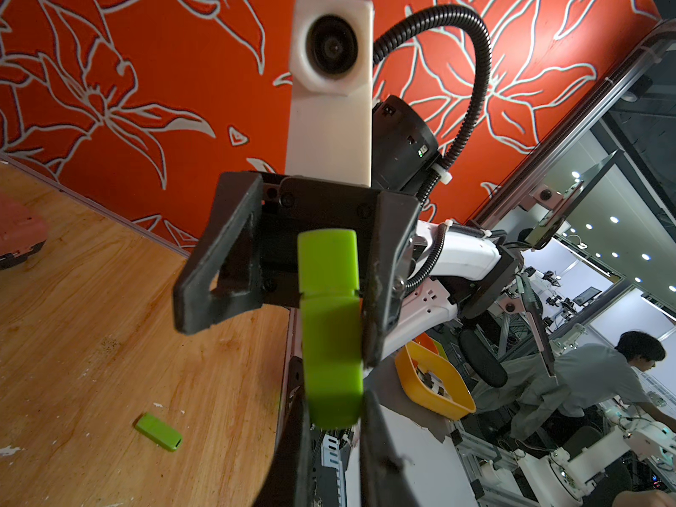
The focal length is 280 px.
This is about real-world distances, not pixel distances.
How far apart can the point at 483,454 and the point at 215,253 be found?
93.9 centimetres

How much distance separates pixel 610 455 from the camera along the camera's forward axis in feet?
2.417

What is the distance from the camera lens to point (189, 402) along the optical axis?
0.416m

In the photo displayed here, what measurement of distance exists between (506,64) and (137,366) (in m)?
0.817

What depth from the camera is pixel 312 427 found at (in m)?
0.087

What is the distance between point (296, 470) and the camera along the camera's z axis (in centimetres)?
6.3

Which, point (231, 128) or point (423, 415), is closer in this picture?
point (231, 128)

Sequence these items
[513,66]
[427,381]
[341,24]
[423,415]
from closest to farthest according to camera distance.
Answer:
[341,24]
[513,66]
[423,415]
[427,381]

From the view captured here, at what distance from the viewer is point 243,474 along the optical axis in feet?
1.299

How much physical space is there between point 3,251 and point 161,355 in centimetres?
23.1

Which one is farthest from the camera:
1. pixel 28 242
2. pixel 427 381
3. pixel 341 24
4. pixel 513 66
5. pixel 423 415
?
pixel 427 381

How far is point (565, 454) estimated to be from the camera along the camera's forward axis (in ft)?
2.604

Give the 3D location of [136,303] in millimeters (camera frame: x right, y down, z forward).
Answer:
(-333, 77, 471)

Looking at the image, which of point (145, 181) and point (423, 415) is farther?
point (423, 415)

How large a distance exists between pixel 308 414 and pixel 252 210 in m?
0.088

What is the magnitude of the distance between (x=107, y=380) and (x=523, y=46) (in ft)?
2.859

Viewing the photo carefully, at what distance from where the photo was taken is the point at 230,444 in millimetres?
411

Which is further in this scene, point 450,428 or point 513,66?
point 450,428

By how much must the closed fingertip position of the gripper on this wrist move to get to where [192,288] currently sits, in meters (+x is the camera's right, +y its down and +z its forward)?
(-0.050, -0.037, 0.001)

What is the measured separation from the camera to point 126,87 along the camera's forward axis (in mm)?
532

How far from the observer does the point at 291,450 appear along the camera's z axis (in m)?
0.069

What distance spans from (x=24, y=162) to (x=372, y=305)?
838mm

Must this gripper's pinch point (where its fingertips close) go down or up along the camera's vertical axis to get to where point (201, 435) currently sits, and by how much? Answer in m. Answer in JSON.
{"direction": "down", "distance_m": 0.186}

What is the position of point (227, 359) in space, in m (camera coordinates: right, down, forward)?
(-0.195, 0.174, 0.504)

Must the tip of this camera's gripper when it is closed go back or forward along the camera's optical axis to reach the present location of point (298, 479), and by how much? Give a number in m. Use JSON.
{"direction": "back", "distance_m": 0.035}

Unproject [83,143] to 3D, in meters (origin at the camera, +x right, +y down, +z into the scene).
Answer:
(-0.518, -0.211, 0.570)

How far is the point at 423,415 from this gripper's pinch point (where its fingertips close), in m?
0.761
